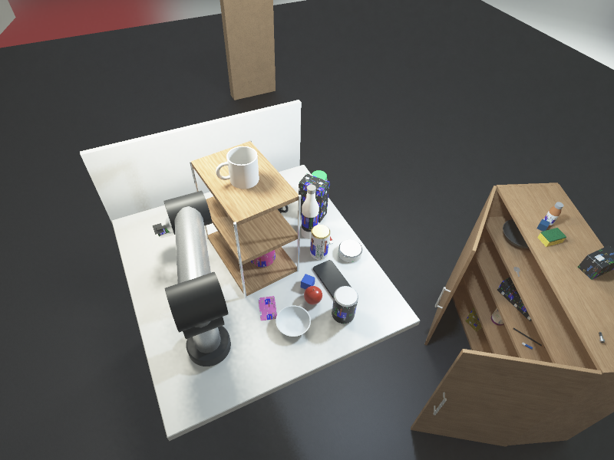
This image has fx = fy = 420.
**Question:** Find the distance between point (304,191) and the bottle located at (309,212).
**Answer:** I'd say 0.1 m.

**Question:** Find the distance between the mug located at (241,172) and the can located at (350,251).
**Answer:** I'd say 0.5 m.

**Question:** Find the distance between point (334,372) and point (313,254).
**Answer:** I'd say 1.0 m.

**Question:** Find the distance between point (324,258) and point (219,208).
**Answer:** I'd say 0.4 m.

